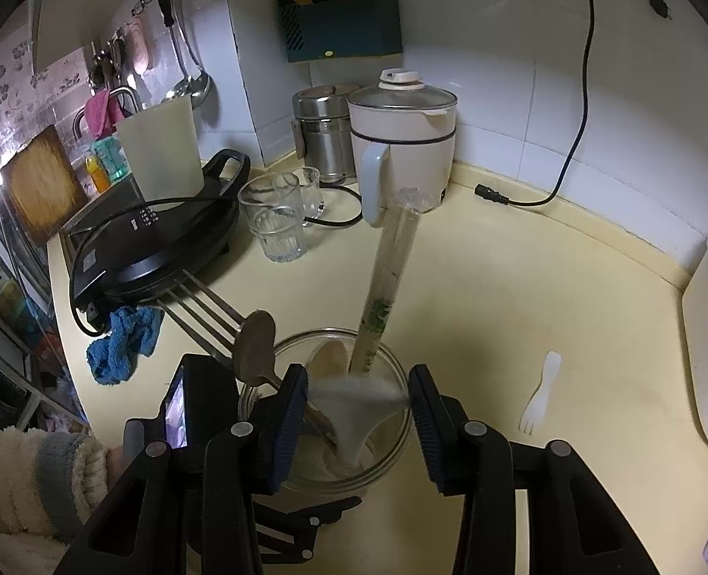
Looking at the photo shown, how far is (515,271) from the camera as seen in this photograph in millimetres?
376

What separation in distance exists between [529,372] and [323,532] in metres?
0.27

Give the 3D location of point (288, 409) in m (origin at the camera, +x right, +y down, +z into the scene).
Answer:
(-0.021, 0.038, 0.087)

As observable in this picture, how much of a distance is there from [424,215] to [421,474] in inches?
15.19

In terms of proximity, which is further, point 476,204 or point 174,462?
point 476,204

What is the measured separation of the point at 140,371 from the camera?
1.042 feet

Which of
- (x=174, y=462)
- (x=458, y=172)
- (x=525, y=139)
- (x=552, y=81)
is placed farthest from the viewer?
(x=458, y=172)

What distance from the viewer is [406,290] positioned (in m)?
0.38

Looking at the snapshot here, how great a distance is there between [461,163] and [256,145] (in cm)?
39.6

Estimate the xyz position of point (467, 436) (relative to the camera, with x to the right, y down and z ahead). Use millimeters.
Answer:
(31, 41, 71)

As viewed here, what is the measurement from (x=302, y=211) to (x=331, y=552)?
1.338ft

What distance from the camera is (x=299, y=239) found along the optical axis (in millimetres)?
419

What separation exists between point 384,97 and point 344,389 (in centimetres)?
39.2

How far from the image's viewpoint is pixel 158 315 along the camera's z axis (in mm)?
365

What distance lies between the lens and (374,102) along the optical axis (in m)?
0.35

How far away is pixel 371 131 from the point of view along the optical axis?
0.38m

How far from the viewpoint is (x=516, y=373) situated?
0.28 meters

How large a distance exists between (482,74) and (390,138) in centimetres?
21.4

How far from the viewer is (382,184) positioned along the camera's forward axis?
1.361ft

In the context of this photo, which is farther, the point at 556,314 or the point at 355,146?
the point at 355,146

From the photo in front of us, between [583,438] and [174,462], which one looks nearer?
[174,462]

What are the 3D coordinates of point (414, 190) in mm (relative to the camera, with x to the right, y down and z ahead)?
(93, -149, 433)

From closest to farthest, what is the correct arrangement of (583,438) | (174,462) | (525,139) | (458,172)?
(174,462) → (583,438) → (525,139) → (458,172)
